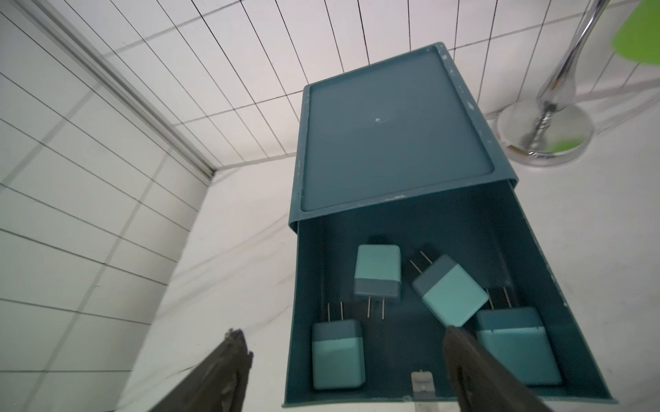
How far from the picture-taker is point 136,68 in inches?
18.78

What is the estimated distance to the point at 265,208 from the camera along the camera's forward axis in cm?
52.4

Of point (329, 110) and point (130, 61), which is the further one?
point (130, 61)

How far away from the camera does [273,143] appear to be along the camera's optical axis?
0.62m

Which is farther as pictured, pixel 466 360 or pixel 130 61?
pixel 130 61

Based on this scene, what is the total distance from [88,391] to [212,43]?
663 mm

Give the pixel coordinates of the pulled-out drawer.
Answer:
(307,278)

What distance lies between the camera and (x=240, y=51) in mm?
441

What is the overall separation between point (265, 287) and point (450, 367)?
389 mm

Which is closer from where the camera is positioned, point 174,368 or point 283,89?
point 174,368

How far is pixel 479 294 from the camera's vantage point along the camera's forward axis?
195 mm

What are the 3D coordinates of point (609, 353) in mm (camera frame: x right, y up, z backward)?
(308, -157, -262)

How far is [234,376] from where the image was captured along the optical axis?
0.08 meters

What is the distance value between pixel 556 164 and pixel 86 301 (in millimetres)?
904

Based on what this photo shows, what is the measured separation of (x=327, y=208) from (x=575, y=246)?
36.4 cm

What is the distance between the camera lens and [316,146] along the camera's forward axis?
237 millimetres

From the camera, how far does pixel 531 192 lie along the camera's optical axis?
373 mm

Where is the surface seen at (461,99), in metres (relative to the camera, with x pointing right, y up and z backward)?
(0.111, 0.091, -0.209)
